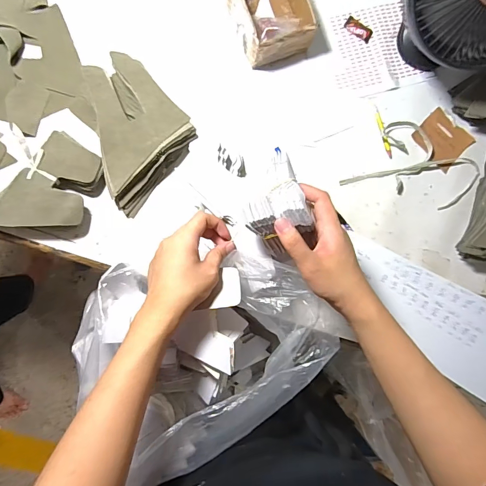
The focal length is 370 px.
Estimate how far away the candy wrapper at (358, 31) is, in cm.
60.5
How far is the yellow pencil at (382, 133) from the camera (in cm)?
58.8
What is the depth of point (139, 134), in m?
0.517
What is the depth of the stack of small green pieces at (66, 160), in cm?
51.8
